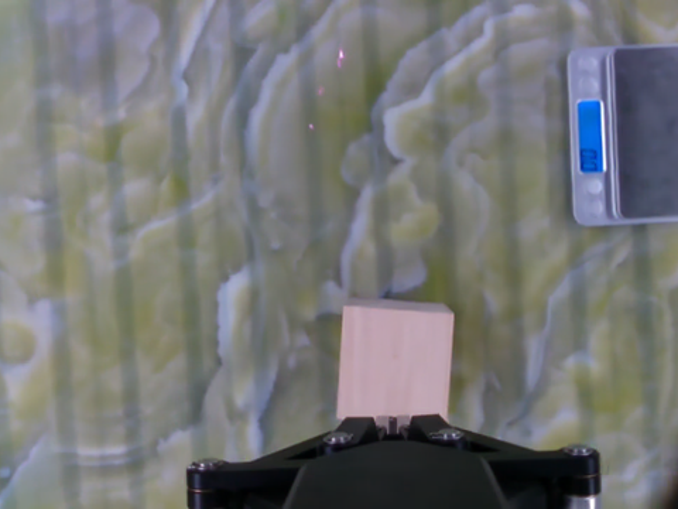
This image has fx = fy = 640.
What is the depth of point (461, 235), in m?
0.396
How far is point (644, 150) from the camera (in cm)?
38.3
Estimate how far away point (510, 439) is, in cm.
39.9
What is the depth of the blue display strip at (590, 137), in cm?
38.4
